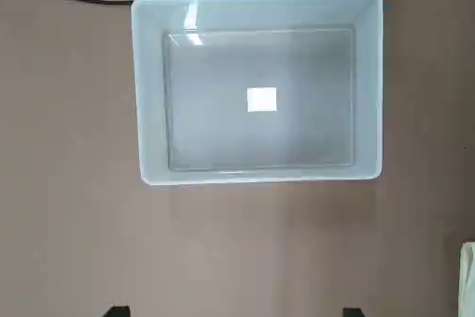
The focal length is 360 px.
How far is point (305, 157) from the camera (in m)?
0.580
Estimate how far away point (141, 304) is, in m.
0.607
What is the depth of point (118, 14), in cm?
56.0
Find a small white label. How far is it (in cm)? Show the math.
Position in the image: (261, 99)
Edge pixels: (247, 99), (276, 99)
Span in pixels = 276 − 247 = 29 px
True span ≈ 4.6 cm
Depth = focal length × true span ÷ span in pixels = 360 × 4.6 ÷ 29 = 57.1 cm
